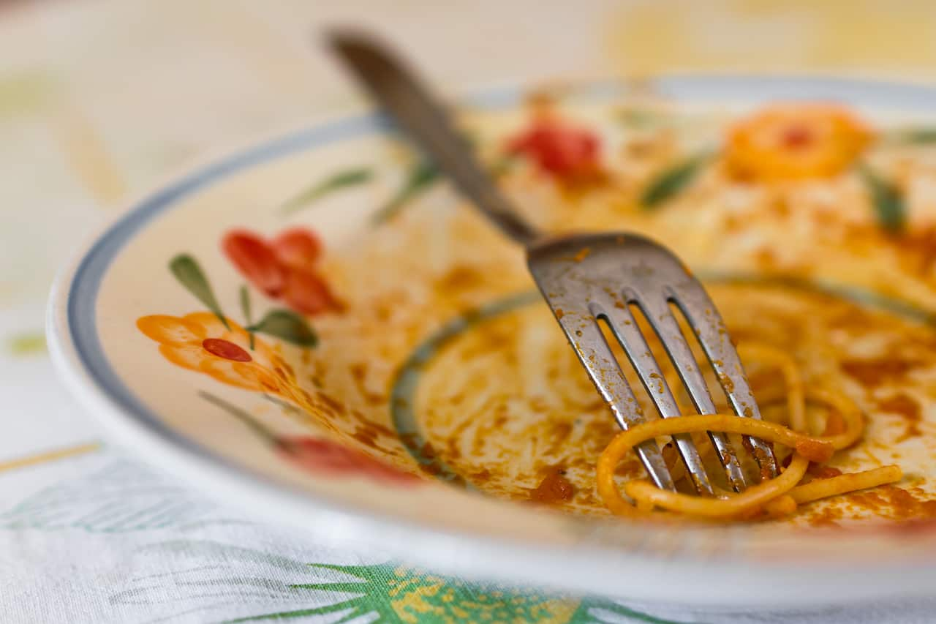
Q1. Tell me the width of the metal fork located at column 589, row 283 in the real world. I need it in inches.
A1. 0.9

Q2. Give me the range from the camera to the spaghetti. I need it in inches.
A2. 9.4

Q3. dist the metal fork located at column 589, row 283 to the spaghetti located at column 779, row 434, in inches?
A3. 2.0

